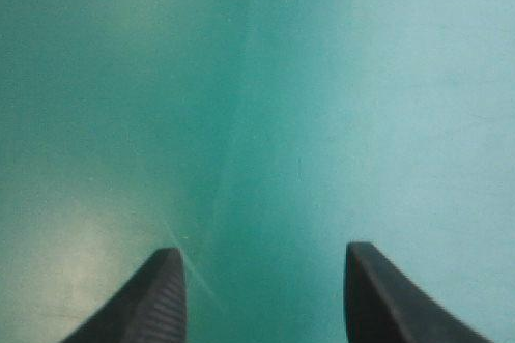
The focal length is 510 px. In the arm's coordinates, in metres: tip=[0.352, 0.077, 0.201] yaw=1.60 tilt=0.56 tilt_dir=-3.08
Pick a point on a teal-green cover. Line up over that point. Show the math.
Teal-green cover: pixel (397, 81)
Spot straight below the gripper: (269, 264)
Gap right in the picture ~ 0.067 m
Gap up in the picture ~ 0.088 m
Picture right, in the arm's axes = (cos(yaw), sin(yaw)) = (cos(1.60), sin(1.60)) = (-0.029, 1.000)
Picture up, in the arm's axes = (-sin(yaw), cos(yaw)) = (-1.000, -0.029)
Move = gap right * picture right + gap up * picture up = 0.067 * (-0.029, 1.000) + 0.088 * (-1.000, -0.029) = (-0.090, 0.064) m
Target = tip + move = (0.352, 0.077) + (-0.090, 0.064) = (0.262, 0.141) m
Distance to move = sqrt((-0.090)**2 + 0.064**2) = 0.110 m
Lined up before moving (within 0.02 m)? 0.110 >= 0.02, so no
